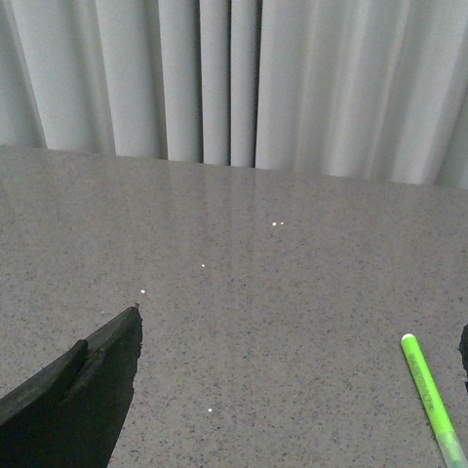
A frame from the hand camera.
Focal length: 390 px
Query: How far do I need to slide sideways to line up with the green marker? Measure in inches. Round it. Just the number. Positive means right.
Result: 5
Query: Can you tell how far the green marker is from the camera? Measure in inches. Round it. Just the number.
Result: 11
